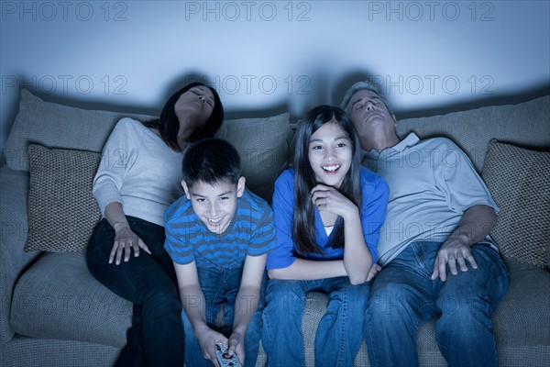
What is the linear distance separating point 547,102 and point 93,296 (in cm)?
190

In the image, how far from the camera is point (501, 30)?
8.61 ft

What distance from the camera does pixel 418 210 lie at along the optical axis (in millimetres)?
2031

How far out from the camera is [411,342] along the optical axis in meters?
1.67

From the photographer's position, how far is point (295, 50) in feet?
8.75

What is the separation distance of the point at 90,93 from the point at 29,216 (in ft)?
2.92

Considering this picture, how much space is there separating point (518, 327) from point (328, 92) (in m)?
1.43

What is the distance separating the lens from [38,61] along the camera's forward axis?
8.99 ft

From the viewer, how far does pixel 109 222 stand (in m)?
2.02

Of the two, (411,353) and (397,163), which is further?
(397,163)

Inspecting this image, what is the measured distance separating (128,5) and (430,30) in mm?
1461

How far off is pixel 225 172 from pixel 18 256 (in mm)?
886

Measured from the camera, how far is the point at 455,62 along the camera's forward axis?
8.75ft

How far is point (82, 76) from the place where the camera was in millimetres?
2734

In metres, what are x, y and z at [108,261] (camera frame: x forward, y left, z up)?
(1.90, 0.58, -0.27)

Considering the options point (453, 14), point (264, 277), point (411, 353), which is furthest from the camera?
point (453, 14)

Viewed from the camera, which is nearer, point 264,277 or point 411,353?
point 411,353

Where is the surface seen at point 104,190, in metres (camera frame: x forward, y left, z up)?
(2.05, 0.64, -0.03)

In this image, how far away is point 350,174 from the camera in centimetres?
185

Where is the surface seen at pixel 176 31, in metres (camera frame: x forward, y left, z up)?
(2.65, 0.48, 0.74)

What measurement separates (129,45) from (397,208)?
5.05 feet

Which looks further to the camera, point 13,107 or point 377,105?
point 13,107

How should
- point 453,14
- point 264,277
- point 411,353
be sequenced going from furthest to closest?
point 453,14, point 264,277, point 411,353
